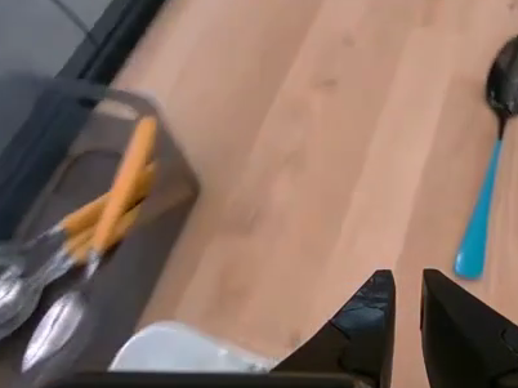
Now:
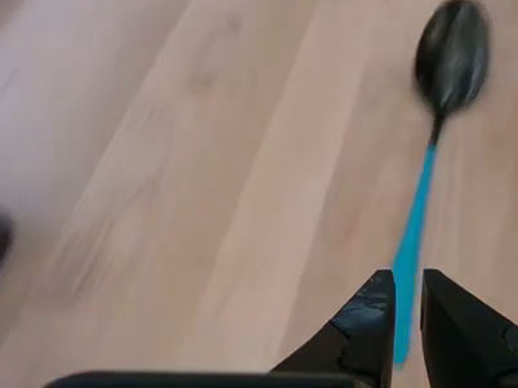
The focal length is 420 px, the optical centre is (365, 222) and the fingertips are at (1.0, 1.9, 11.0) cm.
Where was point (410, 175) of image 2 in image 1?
[482, 161]
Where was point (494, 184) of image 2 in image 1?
out of view
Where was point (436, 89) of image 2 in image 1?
[502, 99]
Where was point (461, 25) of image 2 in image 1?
out of view
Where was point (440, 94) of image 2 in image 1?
[504, 104]
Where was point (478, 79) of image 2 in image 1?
out of view
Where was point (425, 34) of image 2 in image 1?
[498, 59]
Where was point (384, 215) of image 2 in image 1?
[464, 190]
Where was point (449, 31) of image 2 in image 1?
[515, 58]
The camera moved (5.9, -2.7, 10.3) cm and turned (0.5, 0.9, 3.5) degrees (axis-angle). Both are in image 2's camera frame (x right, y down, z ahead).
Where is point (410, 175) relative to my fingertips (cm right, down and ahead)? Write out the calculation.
In image 1: (482, 161)
Lens distortion: small
With the camera's turn undone = (482, 161) rotated by (-0.5, -0.9, -3.5) degrees = (471, 158)
Disparity in x = 471 − 410 = 61 px
Pixels from centre = 471 − 365 = 106 px
Depth = (focal length × move right − pixels from centre × move ahead) / disparity = (420 × 5.9 − 106 × 10.3) / 61 = (2478 − 1091.8) / 61 = 1386.2 / 61 = 22.7 cm
Right of the camera = (x − centre x) × depth / focal length = (410 − 365) × 22.7 / 420 = 2.4 cm
Down from the camera = (y − centre y) × depth / focal length = (175 − 222) × 22.7 / 420 = -2.5 cm
Offset = (right, down, depth) − fingertips = (2.4, -2.5, 22.7) − (1.0, 1.9, 11.0) = (1.4, -4.4, 11.7) cm
Between the fingers? no
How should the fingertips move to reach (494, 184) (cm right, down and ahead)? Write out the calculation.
In image 1: out of view, so can't triangulate
Depth by eye ≈ 21.4 cm
Right of the camera = (x − centre x) × depth / focal length = (494 − 365) × 21.4 / 420 = 6.6 cm
Down from the camera = (y − centre y) × depth / focal length = (184 − 222) × 21.4 / 420 = -1.9 cm
Offset = (right, down, depth) − fingertips = (6.6, -1.9, 21.4) − (1.0, 1.9, 11.0) = (5.6, -3.8, 10.4) cm
Between the fingers? no
